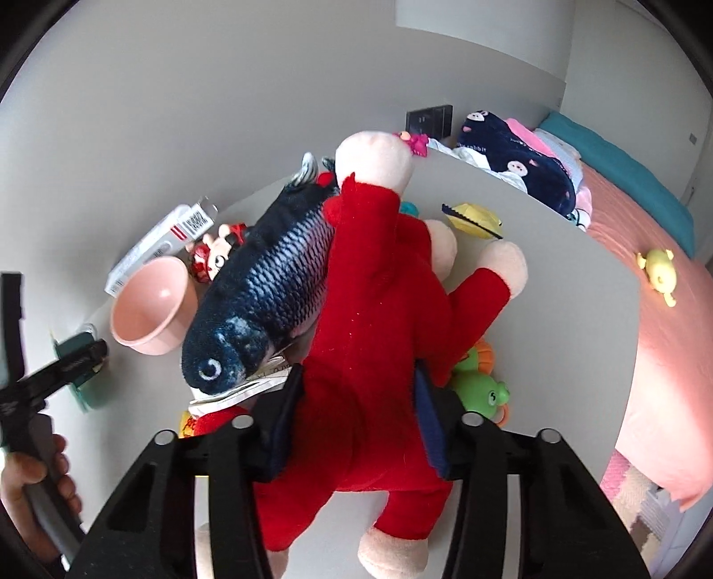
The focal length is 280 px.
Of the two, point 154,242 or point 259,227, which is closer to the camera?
point 259,227

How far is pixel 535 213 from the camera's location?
0.30 m

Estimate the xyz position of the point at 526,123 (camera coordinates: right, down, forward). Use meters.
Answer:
(0.846, -0.887, 0.959)

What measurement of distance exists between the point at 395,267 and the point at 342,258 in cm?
2.4

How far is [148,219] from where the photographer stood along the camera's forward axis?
0.788 ft

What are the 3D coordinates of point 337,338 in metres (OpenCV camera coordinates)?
(-0.008, 0.015, 0.107)

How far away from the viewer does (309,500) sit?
0.08 m

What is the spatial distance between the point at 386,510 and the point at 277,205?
205 mm

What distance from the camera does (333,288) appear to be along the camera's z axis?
11.4 cm

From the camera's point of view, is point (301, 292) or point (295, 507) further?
point (301, 292)

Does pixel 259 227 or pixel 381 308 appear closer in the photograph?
pixel 381 308

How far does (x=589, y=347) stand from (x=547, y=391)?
0.08 m

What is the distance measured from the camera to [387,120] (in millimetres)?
415

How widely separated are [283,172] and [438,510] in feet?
1.34

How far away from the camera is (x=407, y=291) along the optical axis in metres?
0.12

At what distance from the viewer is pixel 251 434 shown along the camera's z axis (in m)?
0.07

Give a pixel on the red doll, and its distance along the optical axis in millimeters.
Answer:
(379, 339), 108 millimeters

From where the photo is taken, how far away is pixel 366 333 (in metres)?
0.11
